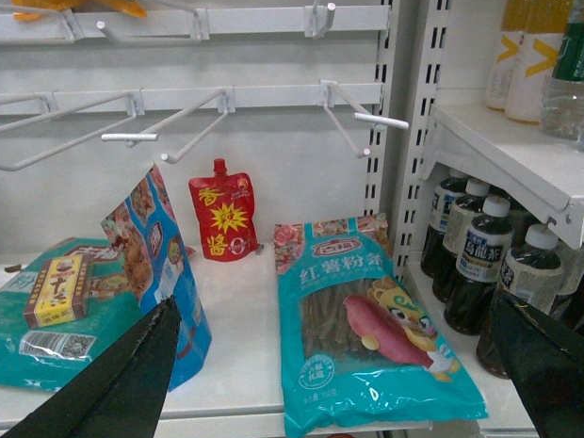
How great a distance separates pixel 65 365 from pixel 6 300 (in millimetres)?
138

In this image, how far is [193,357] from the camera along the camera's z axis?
1.410 feet

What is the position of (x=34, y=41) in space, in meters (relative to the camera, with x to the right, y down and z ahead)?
(-0.339, -0.234, 0.508)

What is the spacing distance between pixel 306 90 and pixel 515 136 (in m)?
0.28

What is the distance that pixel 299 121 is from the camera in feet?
1.99

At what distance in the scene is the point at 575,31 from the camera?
38.8 centimetres

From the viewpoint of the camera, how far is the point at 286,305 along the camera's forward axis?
52.1cm

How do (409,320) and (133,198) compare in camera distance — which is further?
(409,320)

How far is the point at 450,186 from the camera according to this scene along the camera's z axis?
0.61 metres

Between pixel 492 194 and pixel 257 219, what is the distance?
1.238 ft

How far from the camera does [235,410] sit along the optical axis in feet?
1.31

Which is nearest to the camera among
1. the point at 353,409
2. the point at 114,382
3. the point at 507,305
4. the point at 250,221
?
the point at 114,382

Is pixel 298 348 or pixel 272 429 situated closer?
pixel 272 429

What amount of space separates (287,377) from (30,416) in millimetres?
383

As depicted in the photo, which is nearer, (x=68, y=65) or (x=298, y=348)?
(x=298, y=348)

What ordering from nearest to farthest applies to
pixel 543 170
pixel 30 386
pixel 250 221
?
pixel 543 170 < pixel 30 386 < pixel 250 221

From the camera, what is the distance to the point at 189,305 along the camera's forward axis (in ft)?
1.46

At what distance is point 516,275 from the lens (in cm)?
42.7

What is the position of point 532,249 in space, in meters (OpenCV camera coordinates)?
(0.275, 0.035, 0.424)

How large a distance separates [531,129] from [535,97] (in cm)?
3.9

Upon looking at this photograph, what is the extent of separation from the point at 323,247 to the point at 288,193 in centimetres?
11.8

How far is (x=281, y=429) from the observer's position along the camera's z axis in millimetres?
394

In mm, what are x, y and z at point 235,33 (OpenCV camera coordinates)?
(-77, -251, 517)
